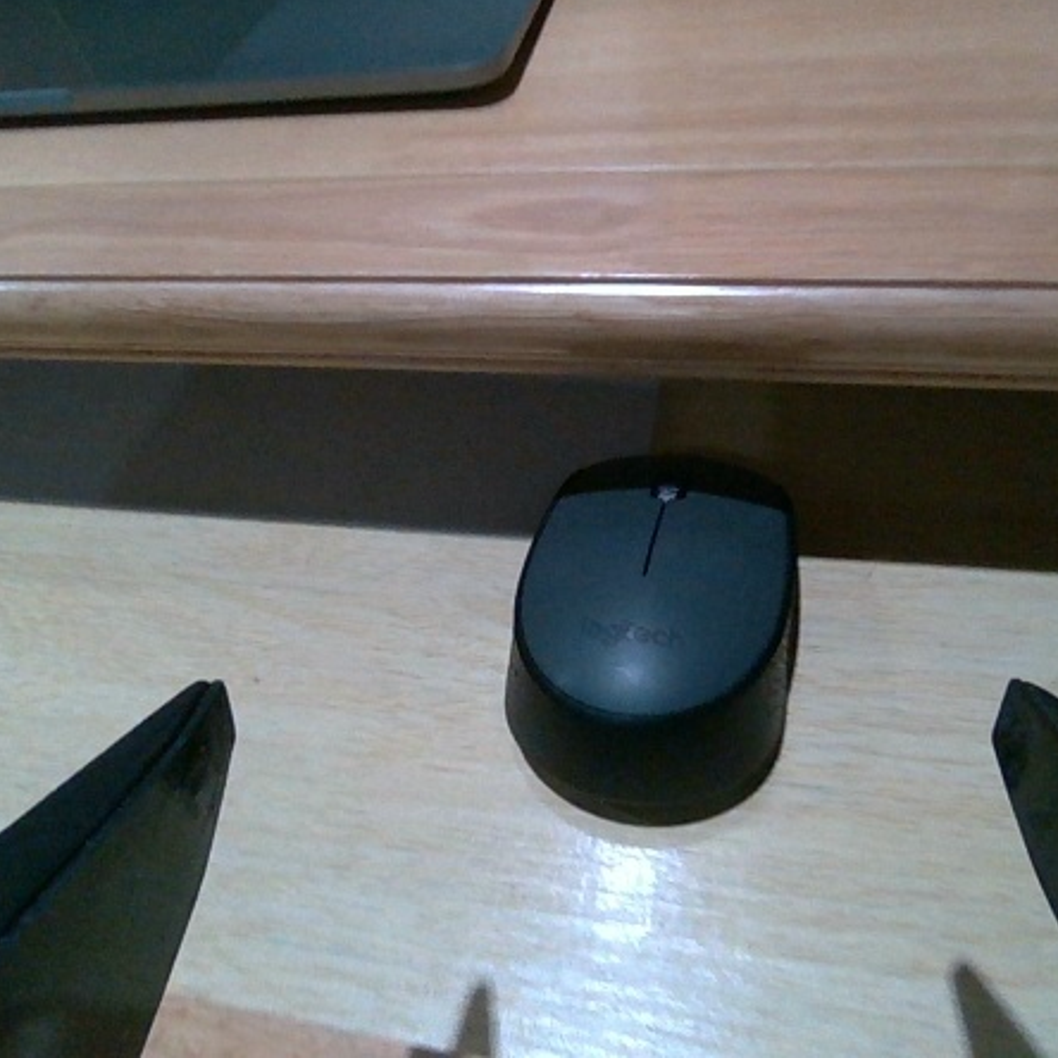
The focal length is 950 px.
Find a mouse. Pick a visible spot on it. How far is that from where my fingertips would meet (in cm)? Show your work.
Where the fingertips would meet: pixel (590, 710), depth: about 10.0 cm
Mouse: pixel (654, 627), depth: about 19.1 cm
Forward = object depth - fingertip depth = 19.1 - 10.0 = 9.1 cm
Right of the fingertips: about 2.0 cm
Down from the fingertips: about 0.4 cm
Total distance = sqrt(forward^2 + right^2 + down^2) = sqrt(9.1^2 + 2.0^2 + 0.4^2) = 9.3 cm
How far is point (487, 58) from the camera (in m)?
0.251
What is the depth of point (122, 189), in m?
0.247
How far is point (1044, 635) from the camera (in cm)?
20.8
